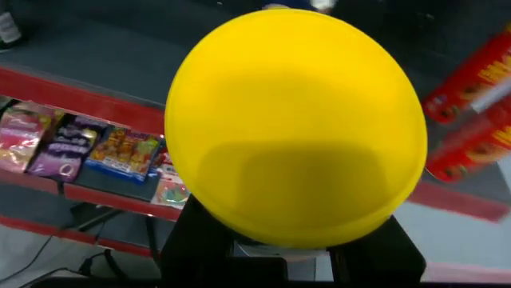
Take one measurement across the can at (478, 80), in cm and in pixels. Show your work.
True span ~ 6.7 cm
Edges: (463, 63), (487, 91)
Span in pixels = sqrt((487 - 463)**2 + (91 - 63)**2) = 37 px
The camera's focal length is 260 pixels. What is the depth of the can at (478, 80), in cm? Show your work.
Depth = focal length * true span / span in pixels = 260 * 6.7 / 37 = 47.1 cm
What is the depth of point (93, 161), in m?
0.716
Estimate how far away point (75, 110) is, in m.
0.387
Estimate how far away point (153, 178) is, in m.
0.744
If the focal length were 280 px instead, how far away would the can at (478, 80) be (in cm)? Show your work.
Depth = focal length * true span / span in pixels = 280 * 6.7 / 37 = 50.7 cm
